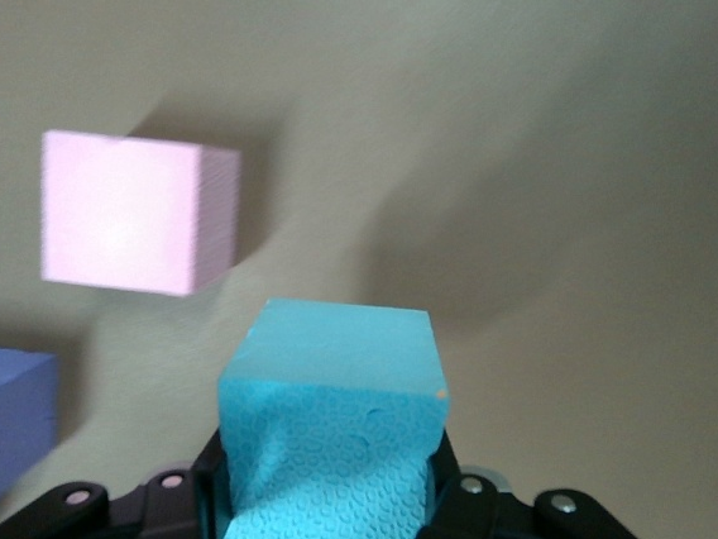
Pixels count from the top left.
Question: Say the depth of the spot at pixel (638, 315).
Answer: 0.253 metres

Question: What distance separates the spot at pixel (286, 448) from the spot at pixel (638, 315)?
Answer: 0.209 metres

Question: What's the depth of the spot at pixel (286, 448) in this frame?
Answer: 0.127 metres

Question: Check whether the spot at pixel (51, 249) lies at a greater depth than the spot at pixel (103, 124).
Answer: no

Question: Compute the depth of the spot at pixel (527, 416) in camera coordinates.
Answer: 0.266 metres

Question: If I'm looking through this camera, how far away is the spot at pixel (82, 129)?
Answer: 0.248 metres

